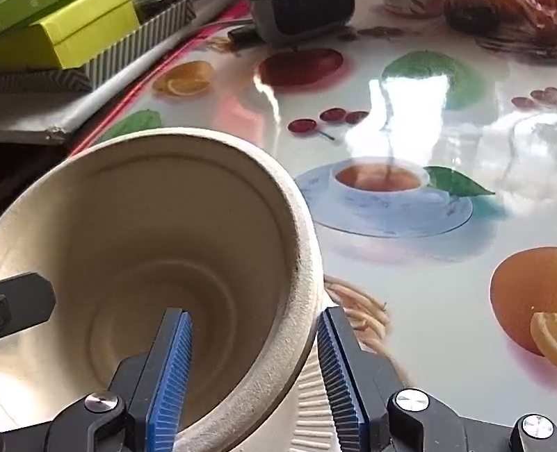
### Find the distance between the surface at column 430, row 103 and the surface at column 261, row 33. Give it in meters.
They're about 0.200m apart.

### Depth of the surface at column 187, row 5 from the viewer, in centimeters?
Estimated at 56.1cm.

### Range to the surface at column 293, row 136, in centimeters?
30.4cm, roughly.

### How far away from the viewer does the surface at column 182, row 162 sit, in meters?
Estimated at 0.162m.

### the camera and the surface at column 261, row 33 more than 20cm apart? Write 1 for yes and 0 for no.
1

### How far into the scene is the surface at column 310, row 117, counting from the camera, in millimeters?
I'd say 317mm.

